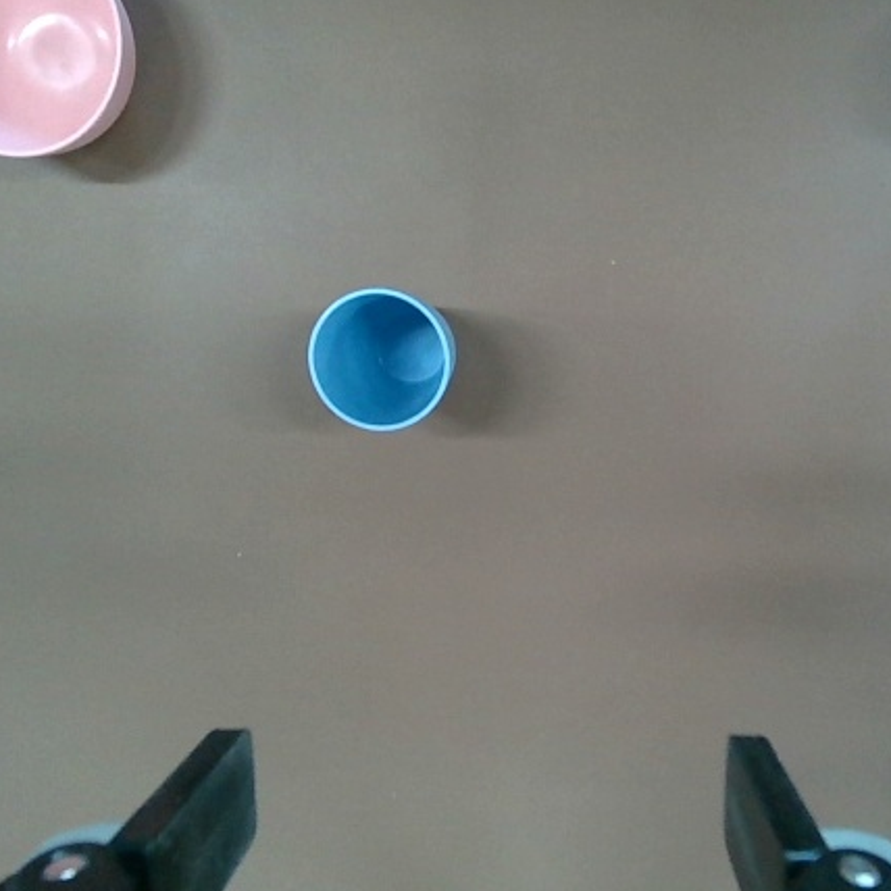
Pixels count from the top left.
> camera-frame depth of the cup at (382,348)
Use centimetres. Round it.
About 55 centimetres.
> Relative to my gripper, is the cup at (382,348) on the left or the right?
Left.
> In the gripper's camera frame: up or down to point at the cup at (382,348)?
Up.
